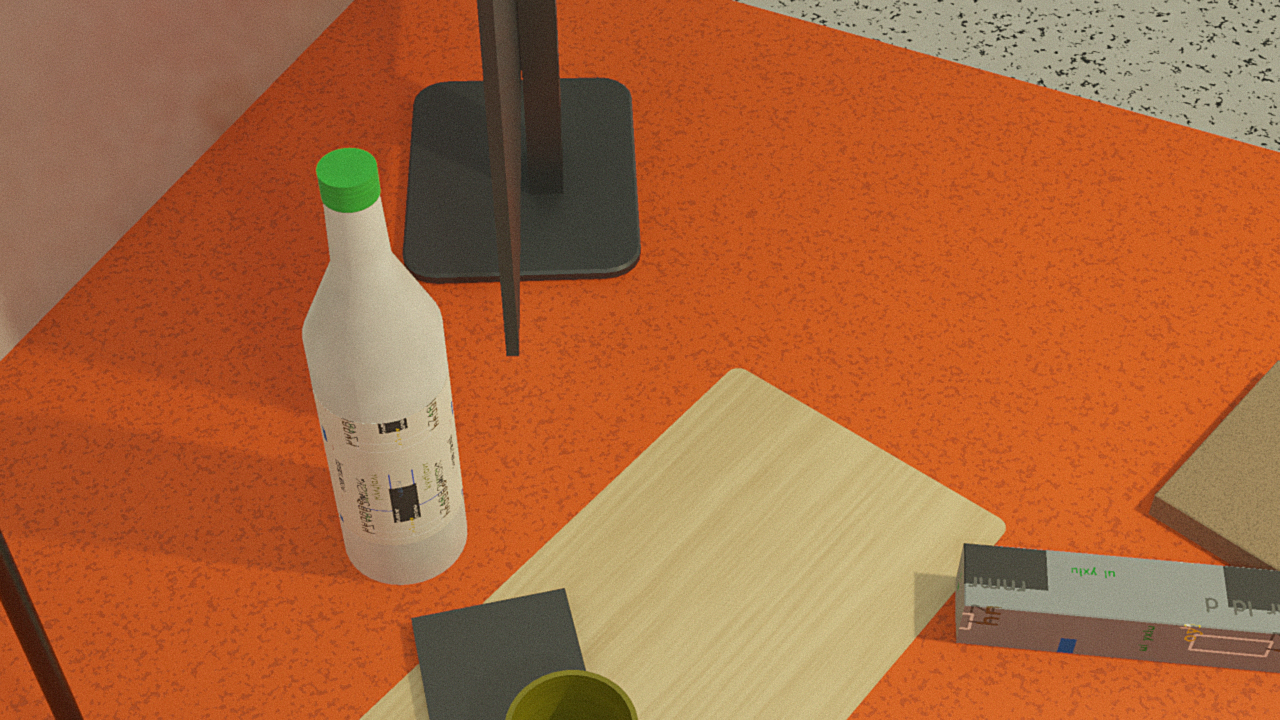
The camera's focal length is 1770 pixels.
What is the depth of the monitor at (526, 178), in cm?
131.2
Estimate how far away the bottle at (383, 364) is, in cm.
94.3
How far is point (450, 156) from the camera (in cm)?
132.7
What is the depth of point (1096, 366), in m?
1.195
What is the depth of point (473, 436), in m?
1.153
